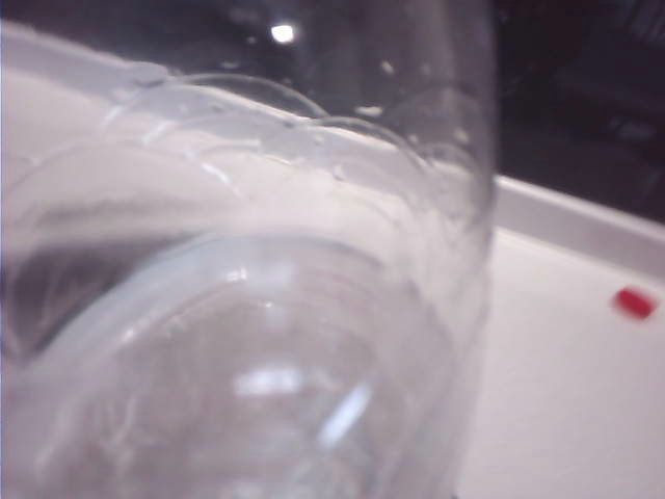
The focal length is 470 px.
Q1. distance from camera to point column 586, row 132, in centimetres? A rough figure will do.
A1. 50 centimetres.

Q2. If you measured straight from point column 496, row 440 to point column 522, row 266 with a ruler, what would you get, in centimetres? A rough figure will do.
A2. 25 centimetres.

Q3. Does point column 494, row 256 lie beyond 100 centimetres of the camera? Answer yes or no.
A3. No.

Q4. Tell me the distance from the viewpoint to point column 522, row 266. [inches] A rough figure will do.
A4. 19 inches.

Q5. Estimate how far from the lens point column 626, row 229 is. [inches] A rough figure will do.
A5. 20 inches.

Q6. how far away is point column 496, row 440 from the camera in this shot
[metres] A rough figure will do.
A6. 0.26 metres.

